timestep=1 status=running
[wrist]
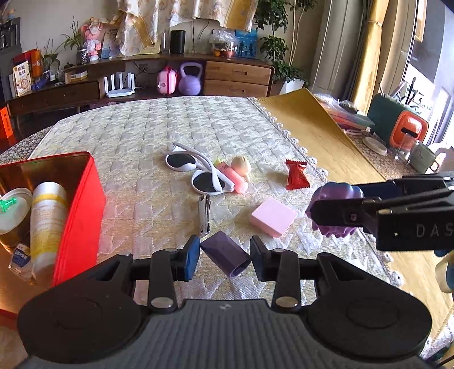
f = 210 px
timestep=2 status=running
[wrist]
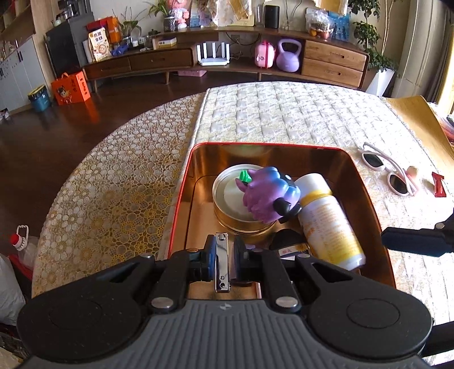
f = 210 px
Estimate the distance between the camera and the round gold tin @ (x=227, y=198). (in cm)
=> 20.2 centimeters
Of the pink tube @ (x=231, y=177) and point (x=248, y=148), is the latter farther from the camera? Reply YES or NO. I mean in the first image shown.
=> YES
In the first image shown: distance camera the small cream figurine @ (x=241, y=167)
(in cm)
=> 27.4 centimeters
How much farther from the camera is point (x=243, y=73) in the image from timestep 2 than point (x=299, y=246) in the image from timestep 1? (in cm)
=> 148.5 centimeters
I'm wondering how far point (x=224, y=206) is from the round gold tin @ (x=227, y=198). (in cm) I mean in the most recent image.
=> 0.8 centimeters
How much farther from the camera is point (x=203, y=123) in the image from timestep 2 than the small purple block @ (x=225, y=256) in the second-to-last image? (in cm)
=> 21.5 centimeters
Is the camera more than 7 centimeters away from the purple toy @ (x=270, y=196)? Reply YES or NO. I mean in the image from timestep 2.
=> YES
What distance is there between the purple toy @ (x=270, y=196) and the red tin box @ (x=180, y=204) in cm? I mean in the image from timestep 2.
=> 7.4 centimeters
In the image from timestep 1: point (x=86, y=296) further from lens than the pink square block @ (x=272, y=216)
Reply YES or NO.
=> NO
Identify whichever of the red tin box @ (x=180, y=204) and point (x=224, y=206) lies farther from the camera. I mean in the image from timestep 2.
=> point (x=224, y=206)
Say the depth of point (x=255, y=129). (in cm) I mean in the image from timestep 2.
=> 34.6 centimeters
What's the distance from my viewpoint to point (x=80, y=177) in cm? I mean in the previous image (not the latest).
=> 20.6 centimeters
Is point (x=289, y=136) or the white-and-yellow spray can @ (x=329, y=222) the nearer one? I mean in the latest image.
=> the white-and-yellow spray can @ (x=329, y=222)
